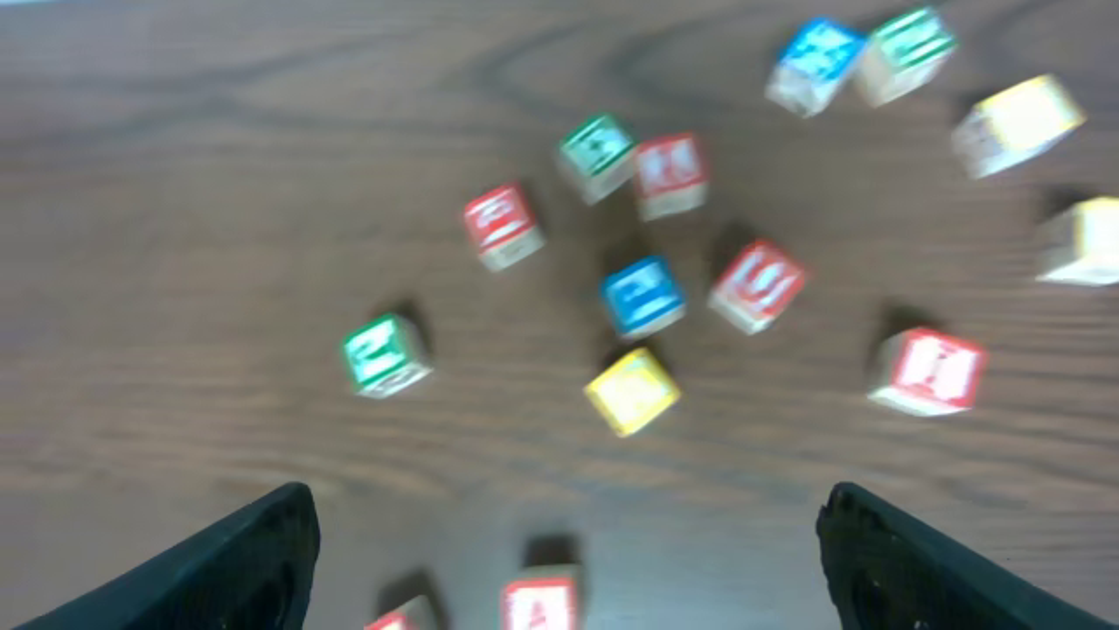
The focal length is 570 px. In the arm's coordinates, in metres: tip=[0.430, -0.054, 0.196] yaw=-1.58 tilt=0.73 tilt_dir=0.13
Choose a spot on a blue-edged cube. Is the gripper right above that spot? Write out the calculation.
Blue-edged cube: pixel (642, 296)
Where the gripper would land: (607, 484)
Error right in the image ~ 0.020 m
Error up in the image ~ 0.089 m
Image right, in the arm's axes = (cos(yaw), sin(yaw)) = (cos(-1.58), sin(-1.58)) = (-0.009, -1.000)
Image up, in the arm's axes = (-sin(yaw), cos(yaw)) = (1.000, -0.009)
Move = error right * image right + error up * image up = 0.020 * (-0.009, -1.000) + 0.089 * (1.000, -0.009) = (0.089, -0.021) m
Goal = tip + move = (0.430, -0.054) + (0.089, -0.021) = (0.519, -0.075) m
Length of the move = sqrt(0.089**2 + (-0.021)**2) = 0.091 m
Lined up (within 0.02 m)? 0.091 >= 0.02, so no
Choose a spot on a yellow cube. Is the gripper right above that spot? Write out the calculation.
Yellow cube: pixel (632, 392)
Where the gripper would land: (607, 484)
Error right in the image ~ 0.014 m
Error up in the image ~ 0.043 m
Image right, in the arm's axes = (cos(yaw), sin(yaw)) = (cos(-1.58), sin(-1.58)) = (-0.009, -1.000)
Image up, in the arm's axes = (-sin(yaw), cos(yaw)) = (1.000, -0.009)
Move = error right * image right + error up * image up = 0.014 * (-0.009, -1.000) + 0.043 * (1.000, -0.009) = (0.043, -0.014) m
Goal = tip + move = (0.430, -0.054) + (0.043, -0.014) = (0.473, -0.068) m
Length of the move = sqrt(0.043**2 + (-0.014)**2) = 0.045 m
Lined up (within 0.02 m)? 0.045 >= 0.02, so no
